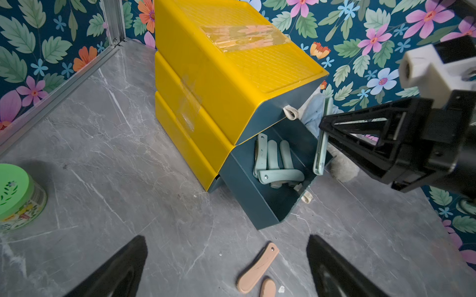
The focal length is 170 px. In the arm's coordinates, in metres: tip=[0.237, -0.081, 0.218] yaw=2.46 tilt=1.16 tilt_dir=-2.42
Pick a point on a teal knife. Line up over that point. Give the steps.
Teal knife: at (320, 143)
Where the gripper would land: (182, 271)
Offset right in the picture ≈ 0.134 m
Offset up in the picture ≈ 0.122 m
Picture right, in the arm's axes = (cos(yaw), sin(yaw)) = (cos(2.46), sin(2.46)) = (-0.777, 0.630)
Picture up, in the arm's axes = (-sin(yaw), cos(yaw)) = (-0.630, -0.777)
Move = offset right · picture right + offset up · picture up = 0.134 · (-0.777, 0.630) + 0.122 · (-0.630, -0.777) = (-0.181, -0.010) m
Target = tip + move = (0.237, -0.081) + (-0.181, -0.010) = (0.056, -0.091) m
Length of the move = √((-0.181)² + (-0.010)²) = 0.181 m
Lined up before moving (within 0.02 m)? 0.181 ≥ 0.02, so no
